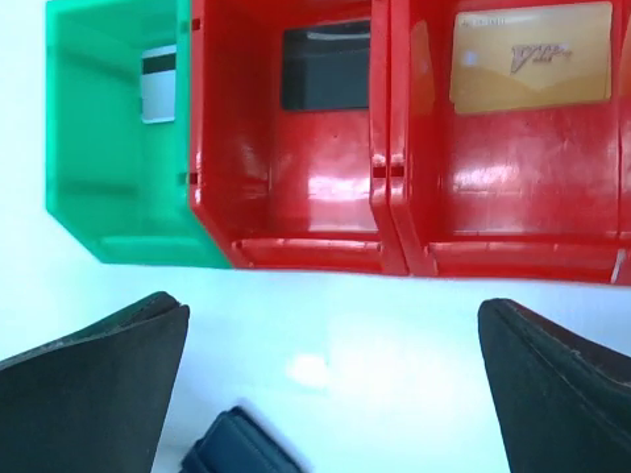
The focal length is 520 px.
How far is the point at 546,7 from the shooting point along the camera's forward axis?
0.960 feet

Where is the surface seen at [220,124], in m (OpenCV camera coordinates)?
(-0.056, -0.067, 0.313)

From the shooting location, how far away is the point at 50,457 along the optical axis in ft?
0.269

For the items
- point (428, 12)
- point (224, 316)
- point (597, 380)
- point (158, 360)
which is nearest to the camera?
point (597, 380)

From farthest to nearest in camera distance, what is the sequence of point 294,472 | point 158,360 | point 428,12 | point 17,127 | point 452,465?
point 17,127
point 294,472
point 452,465
point 428,12
point 158,360

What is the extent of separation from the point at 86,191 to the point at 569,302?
0.324 m

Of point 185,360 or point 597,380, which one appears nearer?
point 597,380

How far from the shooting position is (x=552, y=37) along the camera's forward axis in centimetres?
29.0

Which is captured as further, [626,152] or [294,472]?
[294,472]

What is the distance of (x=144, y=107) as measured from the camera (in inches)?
15.73

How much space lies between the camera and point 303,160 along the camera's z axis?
35.2 centimetres

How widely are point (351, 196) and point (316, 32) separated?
11.2 cm

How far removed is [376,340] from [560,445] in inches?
9.54

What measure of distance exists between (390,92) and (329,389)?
0.653 ft

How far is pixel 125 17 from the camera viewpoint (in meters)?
0.355

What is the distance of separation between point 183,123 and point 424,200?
0.480 ft

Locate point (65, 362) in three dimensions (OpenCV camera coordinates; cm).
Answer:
(-4.4, 2.3, 9.2)

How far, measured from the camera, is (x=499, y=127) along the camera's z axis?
0.305 meters

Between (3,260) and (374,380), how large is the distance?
14.47 inches

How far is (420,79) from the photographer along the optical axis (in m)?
0.274

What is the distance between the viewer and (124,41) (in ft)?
1.267

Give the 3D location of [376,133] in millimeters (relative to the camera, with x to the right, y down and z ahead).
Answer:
(32, -53, 264)

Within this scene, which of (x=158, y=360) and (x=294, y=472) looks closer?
(x=158, y=360)
